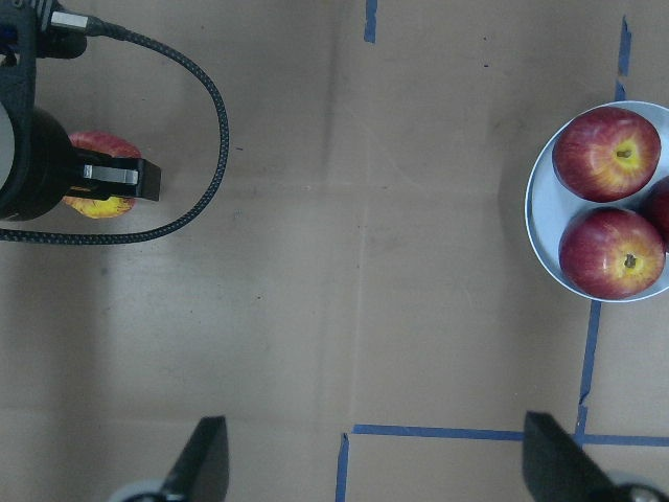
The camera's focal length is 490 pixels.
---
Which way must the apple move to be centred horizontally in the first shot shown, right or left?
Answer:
Left.
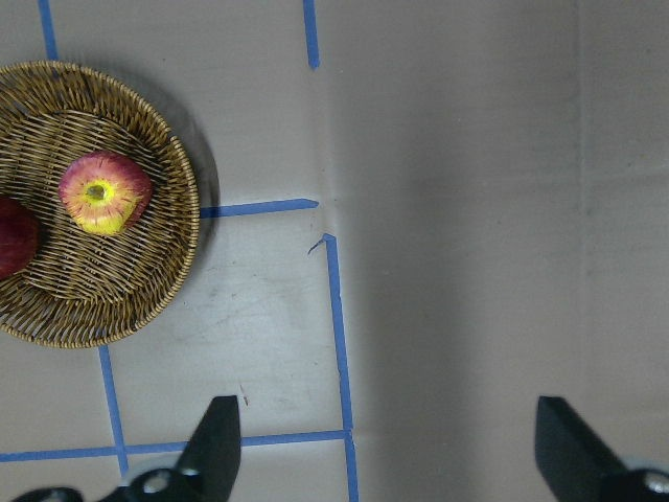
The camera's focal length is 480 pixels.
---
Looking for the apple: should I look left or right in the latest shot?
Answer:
Left.
